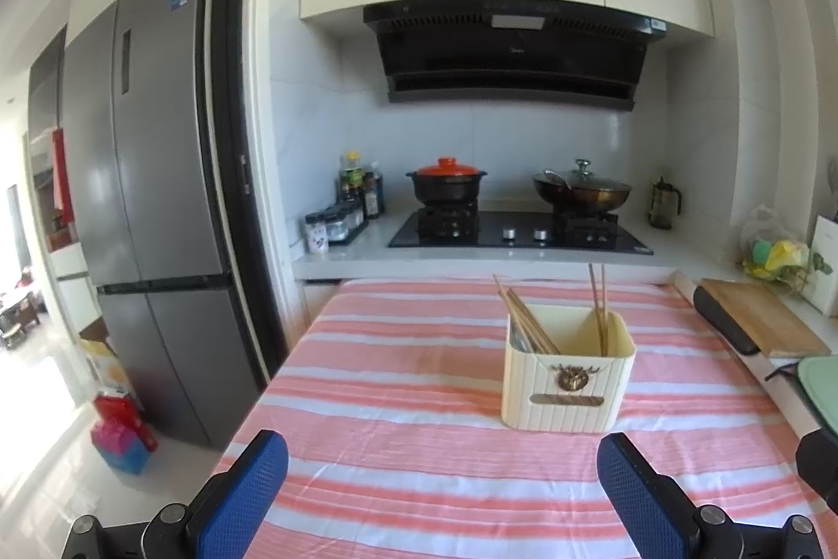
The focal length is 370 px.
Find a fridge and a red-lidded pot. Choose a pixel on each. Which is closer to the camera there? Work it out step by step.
Fridge: at (151, 206), depth ≈ 80.7 cm
Red-lidded pot: at (448, 181), depth ≈ 101.1 cm
Compare the depths: 80.7 < 101.1
Answer: fridge
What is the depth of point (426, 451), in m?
0.445
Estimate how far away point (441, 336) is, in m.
0.679
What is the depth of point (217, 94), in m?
0.630
